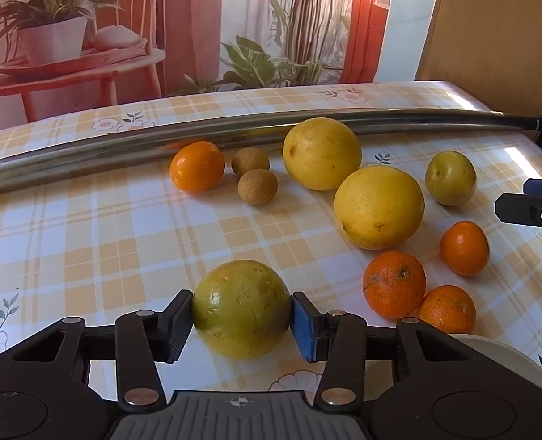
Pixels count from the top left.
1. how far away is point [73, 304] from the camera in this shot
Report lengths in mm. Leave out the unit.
163
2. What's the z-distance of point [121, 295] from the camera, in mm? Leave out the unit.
174
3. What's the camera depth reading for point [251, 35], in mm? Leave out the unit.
609
